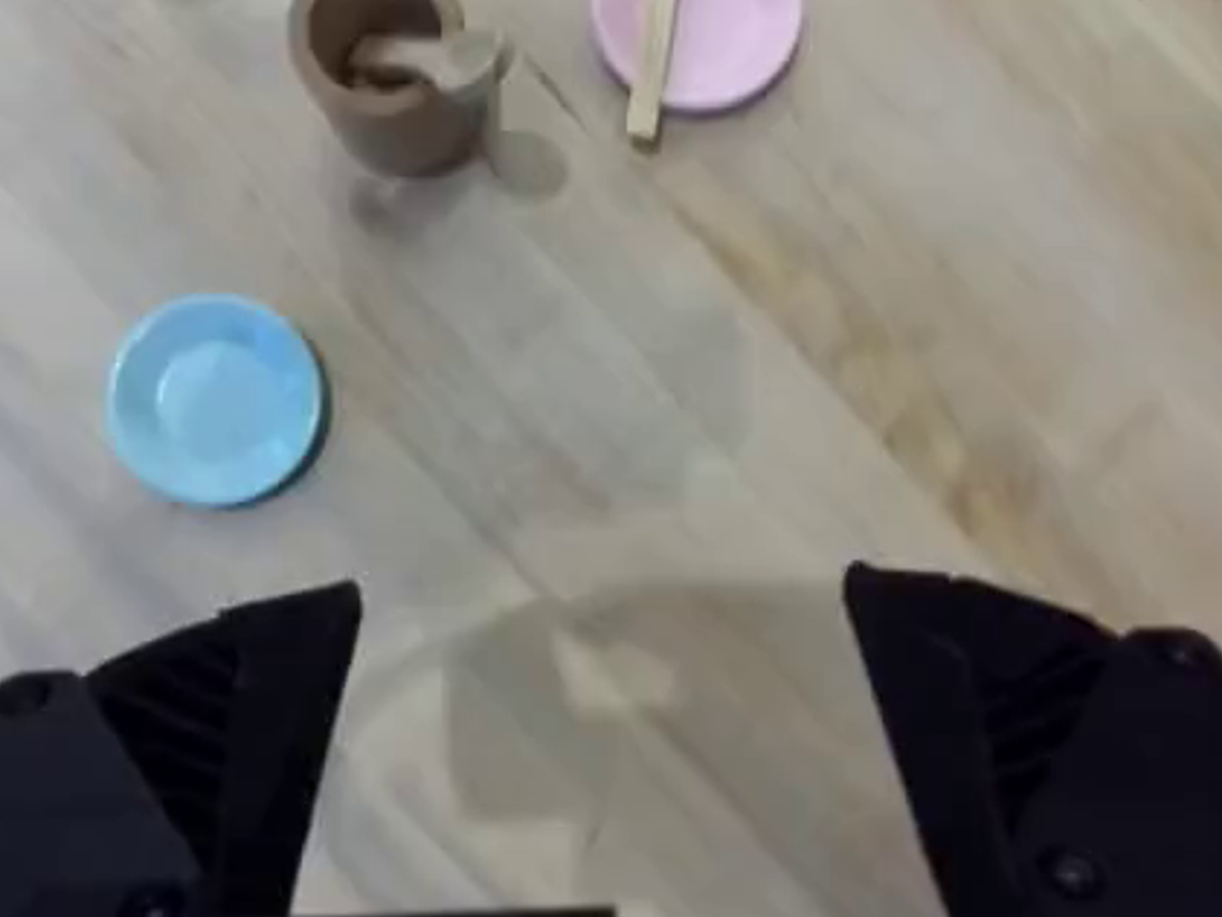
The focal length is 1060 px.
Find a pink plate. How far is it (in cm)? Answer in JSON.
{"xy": [744, 47], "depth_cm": 39.9}
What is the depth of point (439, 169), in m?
0.398
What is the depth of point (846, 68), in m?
0.405
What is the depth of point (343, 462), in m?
0.399
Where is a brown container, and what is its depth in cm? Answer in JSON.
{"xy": [410, 132], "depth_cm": 36.2}
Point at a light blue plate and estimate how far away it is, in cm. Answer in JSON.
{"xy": [216, 401], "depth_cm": 39.7}
